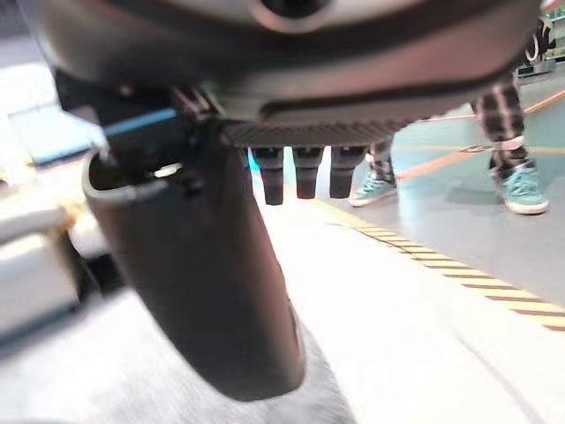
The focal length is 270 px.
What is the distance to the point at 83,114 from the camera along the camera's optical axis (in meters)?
0.05

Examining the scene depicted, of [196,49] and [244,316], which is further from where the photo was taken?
[244,316]

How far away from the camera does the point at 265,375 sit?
0.08 metres

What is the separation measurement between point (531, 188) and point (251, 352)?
1.21 metres

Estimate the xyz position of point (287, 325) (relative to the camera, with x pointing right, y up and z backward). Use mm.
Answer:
(1, -32, -81)

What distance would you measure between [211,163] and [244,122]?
12 mm

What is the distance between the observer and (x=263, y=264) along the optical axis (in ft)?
0.22

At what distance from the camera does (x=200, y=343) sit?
0.06 meters

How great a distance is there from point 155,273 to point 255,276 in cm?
2.2

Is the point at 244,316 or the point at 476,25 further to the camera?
the point at 244,316

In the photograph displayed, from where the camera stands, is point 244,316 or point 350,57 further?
point 244,316

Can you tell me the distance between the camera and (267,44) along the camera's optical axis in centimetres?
4.1

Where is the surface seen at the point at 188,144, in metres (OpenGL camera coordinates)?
(-0.019, 0.015, -0.052)

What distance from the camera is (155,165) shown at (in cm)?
4.7

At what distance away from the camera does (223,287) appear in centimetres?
5.8

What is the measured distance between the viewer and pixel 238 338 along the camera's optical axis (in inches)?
2.62

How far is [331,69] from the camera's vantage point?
44 millimetres

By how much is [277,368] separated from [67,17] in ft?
0.29

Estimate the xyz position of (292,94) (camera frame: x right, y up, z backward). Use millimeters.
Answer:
(2, 23, -49)

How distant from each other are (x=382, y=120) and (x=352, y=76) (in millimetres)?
15
